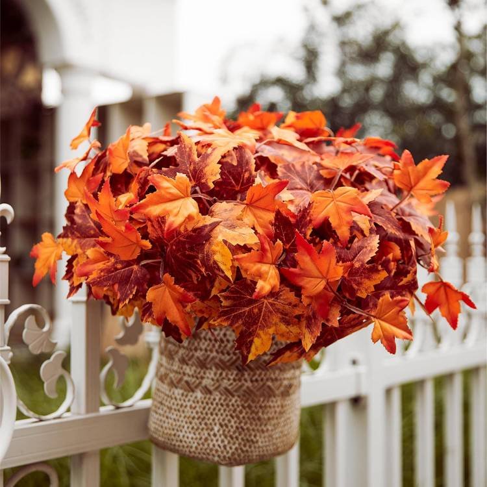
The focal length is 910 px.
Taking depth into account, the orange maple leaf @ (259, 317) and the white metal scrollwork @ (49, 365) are 43.3 centimetres apart.
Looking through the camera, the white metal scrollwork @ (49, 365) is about 137.6 centimetres away.
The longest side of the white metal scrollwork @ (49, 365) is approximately 17.4 centimetres.
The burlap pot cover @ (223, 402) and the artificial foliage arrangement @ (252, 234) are 30.0 centimetres apart.
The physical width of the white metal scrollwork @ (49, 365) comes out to 8.5 centimetres.
